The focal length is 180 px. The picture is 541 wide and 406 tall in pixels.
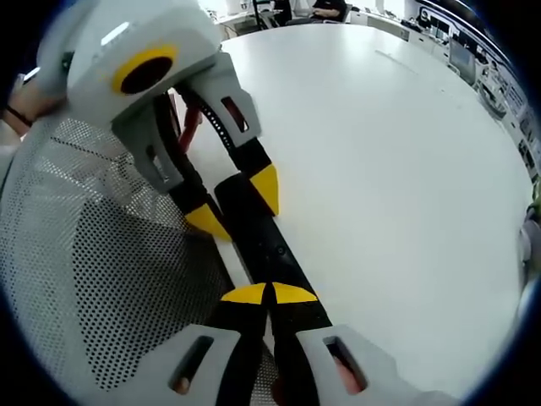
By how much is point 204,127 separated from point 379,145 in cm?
25.2

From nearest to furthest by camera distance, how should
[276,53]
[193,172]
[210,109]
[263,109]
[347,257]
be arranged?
[210,109] < [193,172] < [347,257] < [263,109] < [276,53]

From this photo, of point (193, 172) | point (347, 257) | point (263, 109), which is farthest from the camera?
point (263, 109)

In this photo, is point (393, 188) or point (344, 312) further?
point (393, 188)

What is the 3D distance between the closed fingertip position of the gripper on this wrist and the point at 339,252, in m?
0.058

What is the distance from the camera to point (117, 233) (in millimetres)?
129

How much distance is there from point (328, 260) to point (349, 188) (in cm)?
7.7

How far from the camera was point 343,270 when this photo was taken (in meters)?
0.142

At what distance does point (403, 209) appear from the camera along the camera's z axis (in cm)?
15.2

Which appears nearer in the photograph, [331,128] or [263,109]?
[331,128]

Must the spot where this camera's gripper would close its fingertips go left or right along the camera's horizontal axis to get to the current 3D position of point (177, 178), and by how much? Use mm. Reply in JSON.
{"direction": "left", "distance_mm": 78}

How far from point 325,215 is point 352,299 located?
0.085 m

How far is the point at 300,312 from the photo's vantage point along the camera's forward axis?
0.256ft

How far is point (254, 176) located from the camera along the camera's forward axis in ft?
0.447

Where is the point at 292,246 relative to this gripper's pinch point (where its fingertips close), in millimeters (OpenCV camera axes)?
(10, -16, 30)

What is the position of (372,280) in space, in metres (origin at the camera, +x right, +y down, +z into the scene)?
(0.093, 0.070, 0.131)

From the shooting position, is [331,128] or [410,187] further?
[331,128]

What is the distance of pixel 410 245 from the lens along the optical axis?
0.449 feet

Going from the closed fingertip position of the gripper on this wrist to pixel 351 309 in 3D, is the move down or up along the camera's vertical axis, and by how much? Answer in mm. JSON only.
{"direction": "down", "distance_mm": 39}

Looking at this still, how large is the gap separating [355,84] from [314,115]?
0.450 ft

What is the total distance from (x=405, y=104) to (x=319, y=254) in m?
0.300

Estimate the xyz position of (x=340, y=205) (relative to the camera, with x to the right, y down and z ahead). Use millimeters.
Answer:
(70, 2, 168)

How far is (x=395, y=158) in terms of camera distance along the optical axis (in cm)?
17.2

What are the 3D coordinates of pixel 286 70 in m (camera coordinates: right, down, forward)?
(0.034, -0.267, 0.285)

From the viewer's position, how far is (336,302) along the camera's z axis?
0.430 ft

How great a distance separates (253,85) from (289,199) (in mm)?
240

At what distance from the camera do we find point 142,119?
7.9 cm
